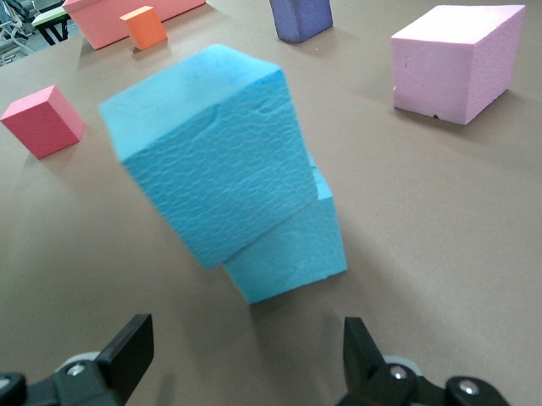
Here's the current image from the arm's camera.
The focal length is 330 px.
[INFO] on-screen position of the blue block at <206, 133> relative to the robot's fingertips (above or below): Above
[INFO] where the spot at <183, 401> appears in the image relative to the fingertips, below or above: Below
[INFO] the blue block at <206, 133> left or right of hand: Left
